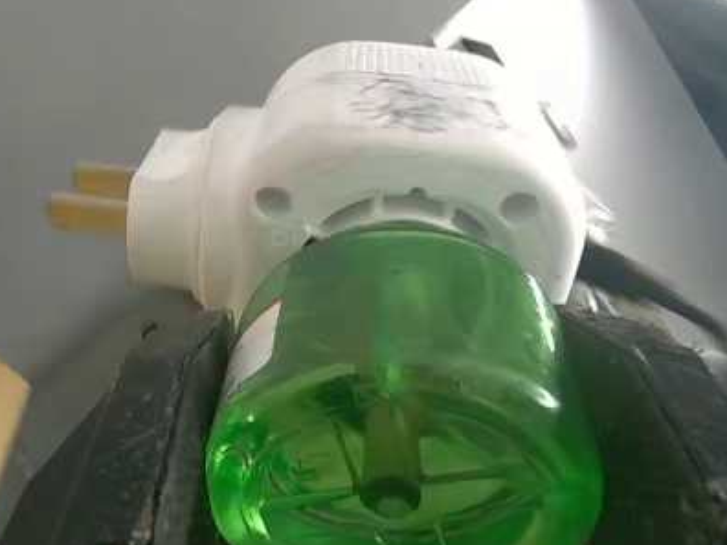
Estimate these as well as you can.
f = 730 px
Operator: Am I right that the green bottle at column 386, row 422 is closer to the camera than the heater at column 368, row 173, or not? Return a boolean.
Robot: True
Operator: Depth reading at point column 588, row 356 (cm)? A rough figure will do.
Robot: Around 8 cm
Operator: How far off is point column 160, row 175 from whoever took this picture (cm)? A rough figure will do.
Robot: Around 12 cm
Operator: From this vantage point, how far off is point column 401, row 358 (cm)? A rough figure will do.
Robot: Around 7 cm
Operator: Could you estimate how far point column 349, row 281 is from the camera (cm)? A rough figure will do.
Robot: Around 9 cm
